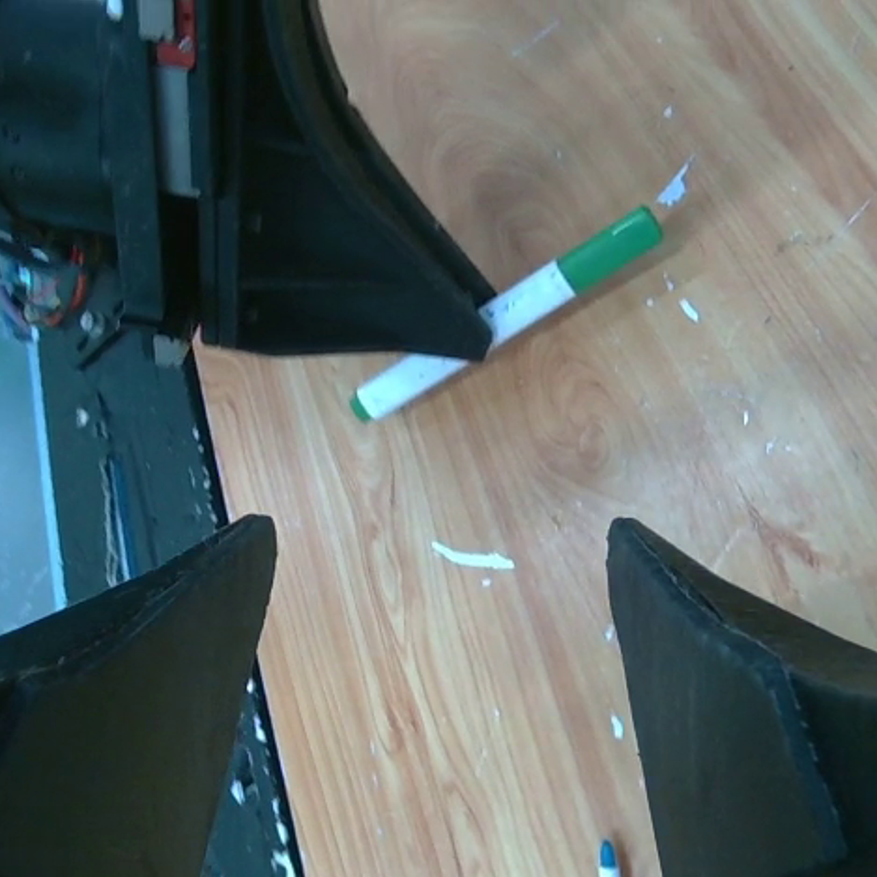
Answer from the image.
### Is the gripper currently to the right of the green cap at pixel (634, 232), so that it must move left?
no

### Distance from the jaw tips to the green cap at pixel (634, 232) along the approach axis in mm?
approximately 99 millimeters

